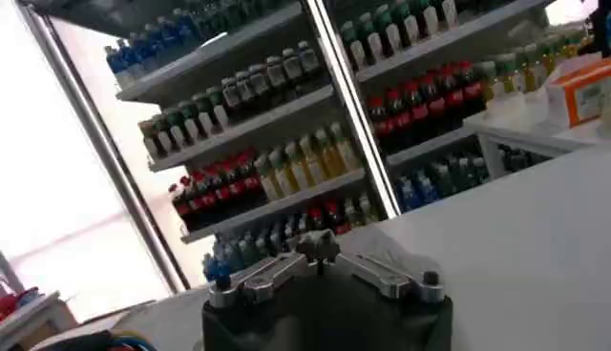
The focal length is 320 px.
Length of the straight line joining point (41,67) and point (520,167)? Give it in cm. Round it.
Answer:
They're about 274 centimeters apart.
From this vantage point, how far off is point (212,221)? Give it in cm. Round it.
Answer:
I'd estimate 144 centimeters.
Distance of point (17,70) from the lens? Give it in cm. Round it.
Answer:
Approximately 203 centimeters.
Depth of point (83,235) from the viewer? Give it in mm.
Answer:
It's about 2286 millimeters away.
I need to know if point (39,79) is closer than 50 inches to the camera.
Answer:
no
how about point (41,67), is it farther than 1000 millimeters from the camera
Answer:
yes
